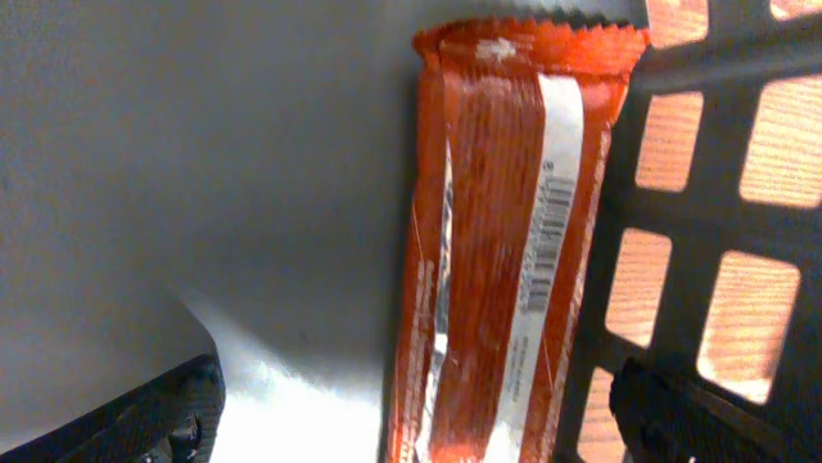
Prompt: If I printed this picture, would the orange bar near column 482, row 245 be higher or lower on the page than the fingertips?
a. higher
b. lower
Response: a

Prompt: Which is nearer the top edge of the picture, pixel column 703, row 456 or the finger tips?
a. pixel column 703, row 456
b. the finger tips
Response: b

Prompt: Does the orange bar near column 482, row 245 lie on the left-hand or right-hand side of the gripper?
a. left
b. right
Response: b

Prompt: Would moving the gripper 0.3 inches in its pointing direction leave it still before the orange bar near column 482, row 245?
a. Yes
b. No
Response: a

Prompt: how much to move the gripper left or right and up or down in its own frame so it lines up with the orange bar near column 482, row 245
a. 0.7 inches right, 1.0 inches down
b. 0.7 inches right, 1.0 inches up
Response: b

